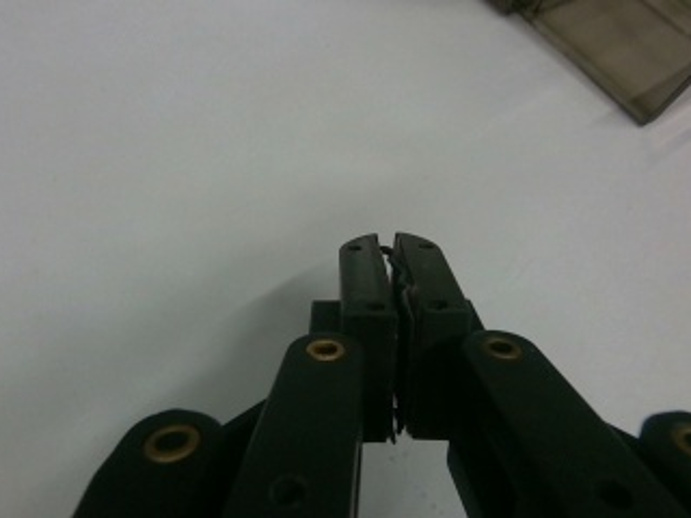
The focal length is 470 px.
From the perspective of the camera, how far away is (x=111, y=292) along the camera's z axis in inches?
4.77

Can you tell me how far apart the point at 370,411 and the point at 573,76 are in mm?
165

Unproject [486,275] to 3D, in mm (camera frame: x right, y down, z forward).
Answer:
(41, 5, 136)

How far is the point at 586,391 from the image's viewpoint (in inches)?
4.81

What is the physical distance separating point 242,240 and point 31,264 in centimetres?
5.6

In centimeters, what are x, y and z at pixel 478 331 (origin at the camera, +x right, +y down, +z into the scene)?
(2.2, 1.2, 7.7)

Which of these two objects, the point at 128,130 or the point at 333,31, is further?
the point at 333,31

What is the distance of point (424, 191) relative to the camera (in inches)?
5.82

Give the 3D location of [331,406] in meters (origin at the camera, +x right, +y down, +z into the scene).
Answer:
(-0.002, 0.019, 0.061)

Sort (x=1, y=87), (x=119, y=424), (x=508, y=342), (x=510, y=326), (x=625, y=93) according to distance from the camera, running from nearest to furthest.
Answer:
(x=508, y=342) < (x=119, y=424) < (x=510, y=326) < (x=1, y=87) < (x=625, y=93)

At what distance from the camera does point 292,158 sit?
14.9 cm

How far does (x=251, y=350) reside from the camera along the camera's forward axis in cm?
11.8

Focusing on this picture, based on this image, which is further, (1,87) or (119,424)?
(1,87)

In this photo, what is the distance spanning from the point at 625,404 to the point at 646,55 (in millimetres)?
120

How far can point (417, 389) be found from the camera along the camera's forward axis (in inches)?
3.11

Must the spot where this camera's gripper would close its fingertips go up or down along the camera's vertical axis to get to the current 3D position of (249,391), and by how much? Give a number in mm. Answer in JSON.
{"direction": "down", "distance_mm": 26}

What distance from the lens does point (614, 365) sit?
127 millimetres

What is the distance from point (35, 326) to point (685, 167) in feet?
0.687

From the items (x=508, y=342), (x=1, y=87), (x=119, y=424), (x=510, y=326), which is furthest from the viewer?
(x=1, y=87)

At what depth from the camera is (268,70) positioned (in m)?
0.167

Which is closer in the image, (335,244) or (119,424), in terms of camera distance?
(119,424)

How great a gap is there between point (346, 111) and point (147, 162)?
0.067 metres

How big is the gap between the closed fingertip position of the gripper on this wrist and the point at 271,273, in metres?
0.034

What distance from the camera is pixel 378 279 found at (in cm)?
8.6

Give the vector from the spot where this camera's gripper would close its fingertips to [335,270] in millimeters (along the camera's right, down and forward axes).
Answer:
(-12, -3, 19)

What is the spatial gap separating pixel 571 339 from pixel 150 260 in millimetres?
117

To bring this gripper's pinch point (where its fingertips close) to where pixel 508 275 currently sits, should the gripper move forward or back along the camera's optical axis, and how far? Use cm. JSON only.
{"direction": "forward", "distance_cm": 2.4}
